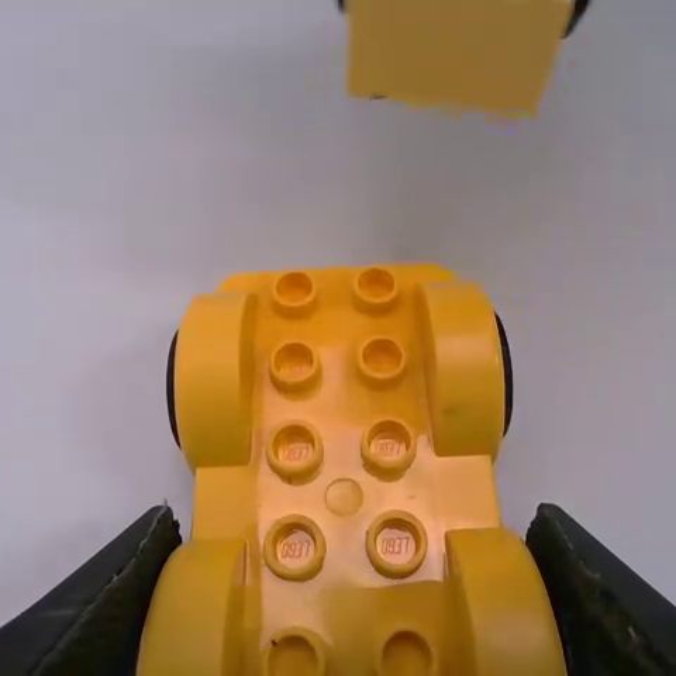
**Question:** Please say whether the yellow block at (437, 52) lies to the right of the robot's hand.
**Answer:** Yep.

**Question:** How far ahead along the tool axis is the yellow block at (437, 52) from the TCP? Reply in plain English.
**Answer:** The yellow block at (437, 52) is 0.027 metres ahead.

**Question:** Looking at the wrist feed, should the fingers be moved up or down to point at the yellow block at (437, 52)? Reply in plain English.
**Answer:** In the picture, up.

